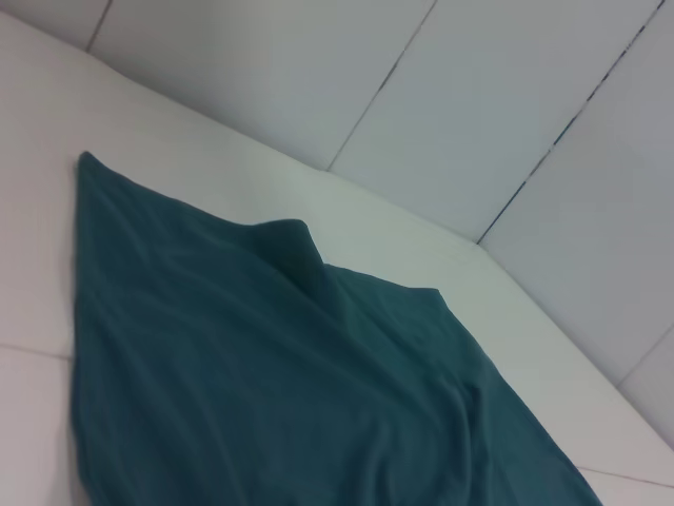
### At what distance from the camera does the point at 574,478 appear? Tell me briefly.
About 596 mm.

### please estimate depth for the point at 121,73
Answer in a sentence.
I'd say 847 mm.

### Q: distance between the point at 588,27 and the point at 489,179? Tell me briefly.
Around 291 mm, point to point.

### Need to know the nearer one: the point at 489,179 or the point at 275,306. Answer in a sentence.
The point at 275,306 is closer to the camera.

